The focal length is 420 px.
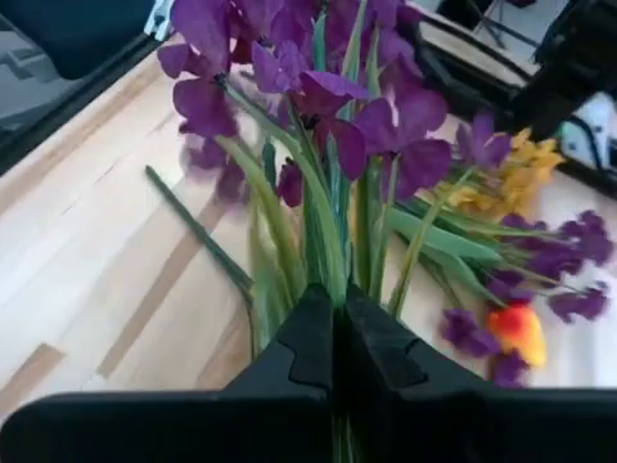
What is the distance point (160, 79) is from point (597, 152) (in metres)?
0.435

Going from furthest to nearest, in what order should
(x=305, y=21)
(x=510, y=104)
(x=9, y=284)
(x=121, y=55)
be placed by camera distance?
1. (x=510, y=104)
2. (x=121, y=55)
3. (x=9, y=284)
4. (x=305, y=21)

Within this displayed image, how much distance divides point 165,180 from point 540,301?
1.035 feet

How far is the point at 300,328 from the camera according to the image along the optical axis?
7.8cm

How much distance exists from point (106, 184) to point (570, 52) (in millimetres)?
402

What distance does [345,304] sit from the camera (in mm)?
92

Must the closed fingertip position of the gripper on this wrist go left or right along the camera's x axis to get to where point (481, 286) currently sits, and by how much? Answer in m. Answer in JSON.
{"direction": "right", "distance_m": 0.124}

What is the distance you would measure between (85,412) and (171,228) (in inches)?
10.52

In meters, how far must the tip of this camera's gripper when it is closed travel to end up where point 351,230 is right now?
0.025

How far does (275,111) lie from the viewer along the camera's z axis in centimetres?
11.8

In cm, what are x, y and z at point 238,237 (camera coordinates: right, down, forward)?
(-5.1, 0.4, 30.1)

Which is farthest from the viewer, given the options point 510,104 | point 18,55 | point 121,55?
point 18,55

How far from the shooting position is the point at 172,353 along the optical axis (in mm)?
248

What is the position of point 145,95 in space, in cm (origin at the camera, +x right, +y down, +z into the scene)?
(-13.7, -11.4, 34.3)

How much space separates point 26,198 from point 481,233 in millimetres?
334

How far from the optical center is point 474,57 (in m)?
0.486

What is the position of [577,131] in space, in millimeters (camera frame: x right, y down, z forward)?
(283, -105, 444)

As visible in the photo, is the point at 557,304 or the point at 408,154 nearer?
the point at 408,154

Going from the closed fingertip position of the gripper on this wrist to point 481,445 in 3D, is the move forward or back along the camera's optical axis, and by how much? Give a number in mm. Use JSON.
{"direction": "back", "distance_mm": 73}

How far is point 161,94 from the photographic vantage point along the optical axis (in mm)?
348

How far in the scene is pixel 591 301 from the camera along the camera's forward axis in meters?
0.306

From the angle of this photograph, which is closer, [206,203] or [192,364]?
[192,364]

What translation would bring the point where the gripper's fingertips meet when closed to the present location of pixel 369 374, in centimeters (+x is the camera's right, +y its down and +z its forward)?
(0.4, 0.5, -4.0)

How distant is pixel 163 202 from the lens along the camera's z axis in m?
0.298

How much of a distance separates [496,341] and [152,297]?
23.8 cm

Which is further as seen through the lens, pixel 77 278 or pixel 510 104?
pixel 510 104

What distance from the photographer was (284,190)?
0.128 metres
